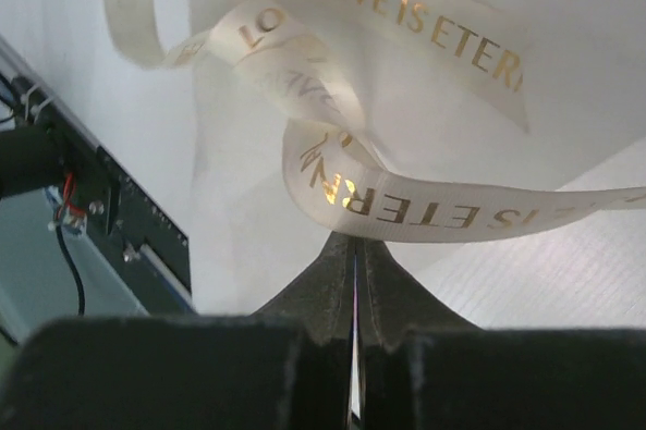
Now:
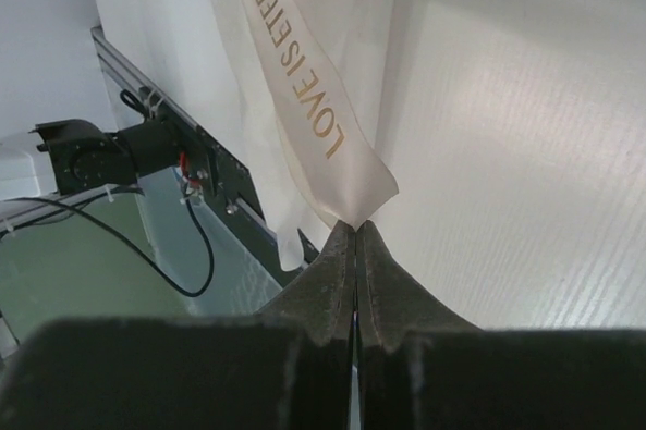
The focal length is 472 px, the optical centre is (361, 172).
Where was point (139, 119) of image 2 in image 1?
[3, 113]
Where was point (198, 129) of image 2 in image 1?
[100, 151]
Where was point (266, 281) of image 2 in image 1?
hidden
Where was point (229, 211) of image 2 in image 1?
[126, 257]
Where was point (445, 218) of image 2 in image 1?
hidden
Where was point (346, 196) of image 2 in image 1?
moved
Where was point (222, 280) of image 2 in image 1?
hidden
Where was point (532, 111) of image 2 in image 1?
[622, 274]
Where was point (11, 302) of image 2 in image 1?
out of view
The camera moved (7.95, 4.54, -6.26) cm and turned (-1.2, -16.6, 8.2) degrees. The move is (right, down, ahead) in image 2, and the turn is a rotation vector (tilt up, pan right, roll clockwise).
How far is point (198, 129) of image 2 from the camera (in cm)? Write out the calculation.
Same point in image 1: (100, 151)
Lens distortion: small
Without the rotation = (100, 151) rotated by (1.2, 16.6, -8.2) degrees = (256, 168)
Shift in x = 256 - 198 = 58 px
Pixels from centre = 256 - 361 = -105 px
Depth = (focal length × move right - pixels from centre × move ahead) / shift = (472 × 7.95 - (-105) × (-6.26)) / 58 = (3752.4 - 657.3) / 58 = 3095.1 / 58 = 53.4 cm
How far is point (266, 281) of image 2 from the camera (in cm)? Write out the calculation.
Same point in image 1: hidden, so can't triangulate
Depth by eye ≈ 55.4 cm
